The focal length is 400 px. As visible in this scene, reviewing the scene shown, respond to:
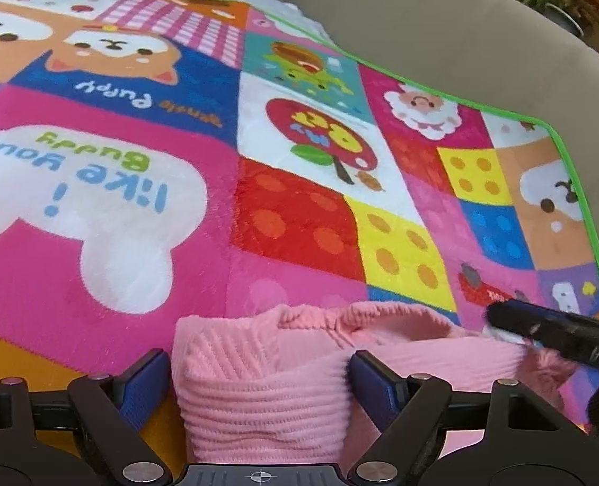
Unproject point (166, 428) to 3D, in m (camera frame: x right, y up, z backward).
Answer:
(-0.046, -0.065, -0.123)

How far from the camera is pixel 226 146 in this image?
28.5 centimetres

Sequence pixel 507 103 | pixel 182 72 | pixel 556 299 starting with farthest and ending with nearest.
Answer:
pixel 507 103
pixel 556 299
pixel 182 72

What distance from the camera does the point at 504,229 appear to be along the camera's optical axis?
1.498ft

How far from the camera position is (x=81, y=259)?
0.150m

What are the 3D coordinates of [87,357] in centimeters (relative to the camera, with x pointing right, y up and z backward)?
(-7.7, -4.2, -12.6)

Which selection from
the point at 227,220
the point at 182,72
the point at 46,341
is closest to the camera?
the point at 46,341

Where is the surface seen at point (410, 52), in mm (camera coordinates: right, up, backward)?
(234, 390, -723)

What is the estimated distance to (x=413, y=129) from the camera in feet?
1.765

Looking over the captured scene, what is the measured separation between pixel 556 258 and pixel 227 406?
472 mm

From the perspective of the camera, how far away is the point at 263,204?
0.259 m

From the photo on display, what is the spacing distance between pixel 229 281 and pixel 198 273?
0.057 ft

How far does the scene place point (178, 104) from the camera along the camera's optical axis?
0.972 ft

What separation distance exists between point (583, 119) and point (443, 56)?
1.005ft

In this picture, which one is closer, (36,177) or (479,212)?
(36,177)

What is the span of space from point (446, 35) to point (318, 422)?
0.761 m

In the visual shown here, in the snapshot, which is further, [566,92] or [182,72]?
[566,92]

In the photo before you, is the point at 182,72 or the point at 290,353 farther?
the point at 182,72

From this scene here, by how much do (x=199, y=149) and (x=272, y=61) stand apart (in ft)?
1.025

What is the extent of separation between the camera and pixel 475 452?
0.062 m

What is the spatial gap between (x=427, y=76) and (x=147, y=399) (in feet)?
2.446

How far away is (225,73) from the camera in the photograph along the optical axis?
1.309 feet

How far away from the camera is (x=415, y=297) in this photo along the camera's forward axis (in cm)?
28.1
